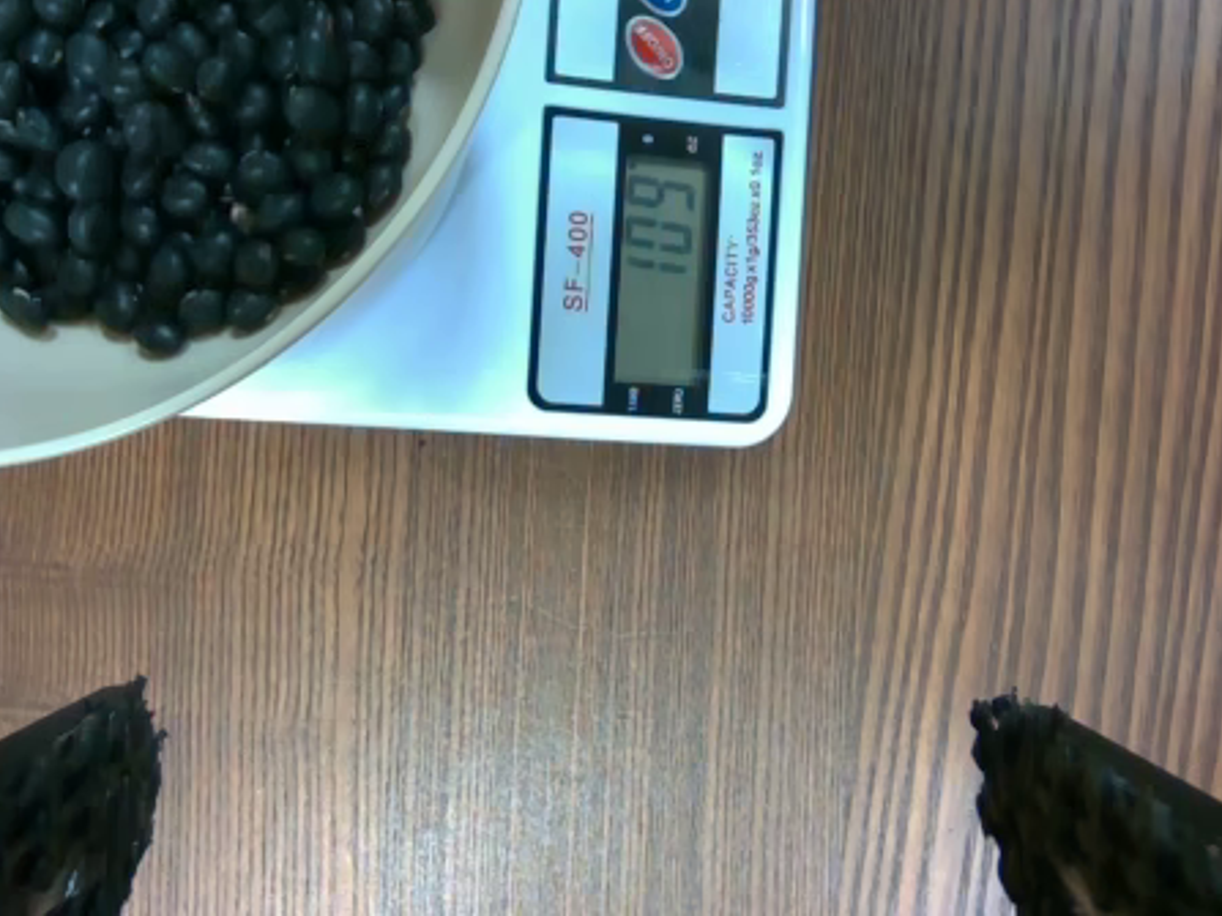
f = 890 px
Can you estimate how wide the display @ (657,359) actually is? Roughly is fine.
About 2 cm, judging by the image.

